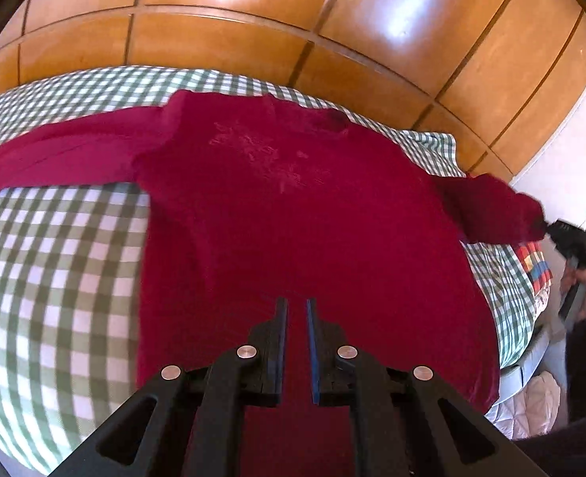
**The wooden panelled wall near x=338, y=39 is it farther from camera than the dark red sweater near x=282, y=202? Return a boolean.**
true

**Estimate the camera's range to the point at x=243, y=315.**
I'd say 163 millimetres.

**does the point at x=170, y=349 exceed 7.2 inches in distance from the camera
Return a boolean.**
false

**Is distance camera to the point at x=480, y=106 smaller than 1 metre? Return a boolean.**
true

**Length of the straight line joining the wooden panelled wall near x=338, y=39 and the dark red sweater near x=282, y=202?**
Roughly 456 millimetres.

